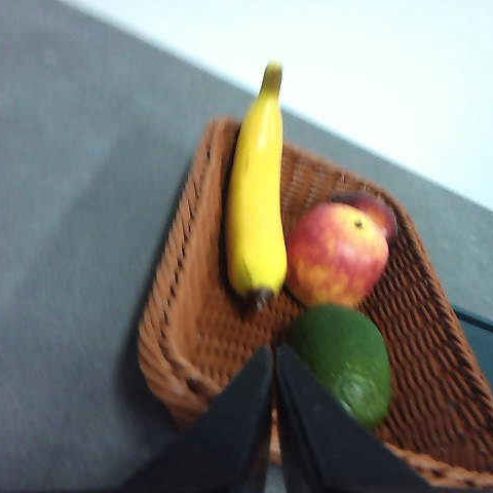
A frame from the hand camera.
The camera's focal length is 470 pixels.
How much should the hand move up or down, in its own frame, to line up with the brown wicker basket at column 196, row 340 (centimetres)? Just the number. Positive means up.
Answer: -6.9
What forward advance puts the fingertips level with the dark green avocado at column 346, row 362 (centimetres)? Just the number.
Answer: 9.0
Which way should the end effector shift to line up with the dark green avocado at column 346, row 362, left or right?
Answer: right
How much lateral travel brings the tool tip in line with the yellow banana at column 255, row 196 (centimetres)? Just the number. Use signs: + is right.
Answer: -1.5
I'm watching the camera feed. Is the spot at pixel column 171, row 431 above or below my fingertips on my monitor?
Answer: below
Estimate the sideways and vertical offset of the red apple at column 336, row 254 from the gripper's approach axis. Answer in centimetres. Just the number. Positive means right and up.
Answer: [3.9, -3.8]
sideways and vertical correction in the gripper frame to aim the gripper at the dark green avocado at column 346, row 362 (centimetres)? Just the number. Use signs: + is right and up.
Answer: [3.4, -6.2]
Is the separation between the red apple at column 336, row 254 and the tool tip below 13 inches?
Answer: yes
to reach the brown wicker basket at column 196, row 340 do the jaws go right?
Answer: no
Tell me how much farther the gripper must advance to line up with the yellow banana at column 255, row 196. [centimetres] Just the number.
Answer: 20.8
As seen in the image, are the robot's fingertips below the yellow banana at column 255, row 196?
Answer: yes
